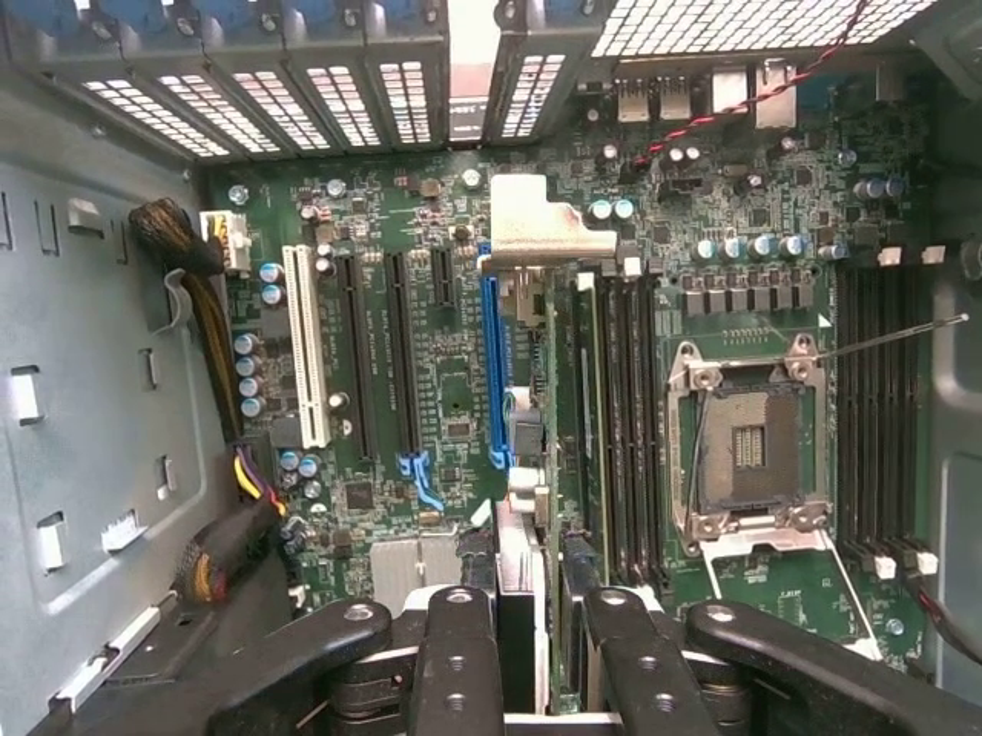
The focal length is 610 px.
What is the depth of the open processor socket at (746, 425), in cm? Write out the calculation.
Actual size: about 8.1 cm
Edges: (742, 358), (753, 530)
Size in the image = sqrt((753 - 742)^2 + (530 - 358)^2) = 172 px
Distance = focal length * actual size / size in the image = 610 * 8.1 / 172 = 28.7 cm
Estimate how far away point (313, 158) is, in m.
0.258
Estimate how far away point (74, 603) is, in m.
0.157
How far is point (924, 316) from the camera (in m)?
0.283
